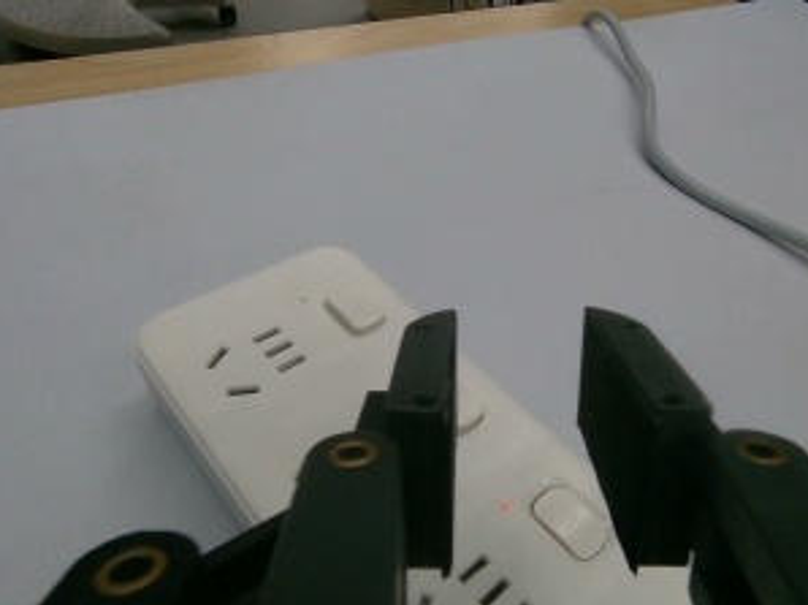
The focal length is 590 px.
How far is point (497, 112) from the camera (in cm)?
33.3
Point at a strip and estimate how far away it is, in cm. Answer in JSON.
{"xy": [277, 356], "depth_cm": 15.9}
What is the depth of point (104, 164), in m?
0.258
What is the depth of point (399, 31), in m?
0.423
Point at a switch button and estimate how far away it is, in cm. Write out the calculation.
Position in the image: (568, 524)
Edges: (542, 491), (601, 550)
Apparent size = √((601 - 542)² + (550 - 491)²) = 83 px
Physical size ≈ 1.8 cm
Distance = focal length · physical size / apparent size = 590 · 1.8 / 83 = 12.8 cm
